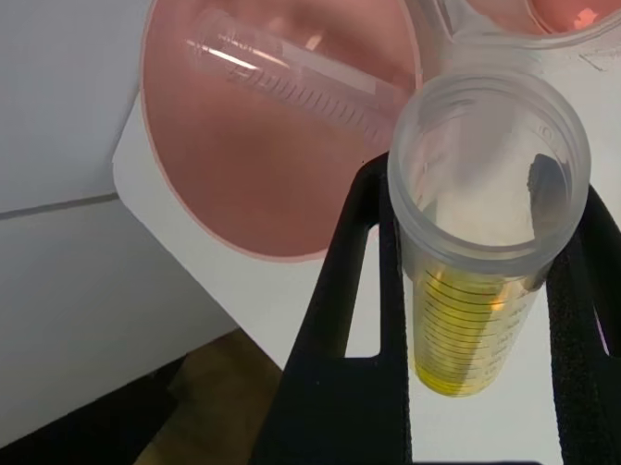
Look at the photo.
Question: How much farther off is the point at [229, 400] than the point at [271, 349]?
Answer: About 46.0 inches.

Question: How much farther off is the point at [173, 26] than the point at [586, 91]?
Answer: About 1.8 inches.

Question: How much farther off is the point at [134, 192] than the point at [147, 69]?
Answer: About 5.4 inches.

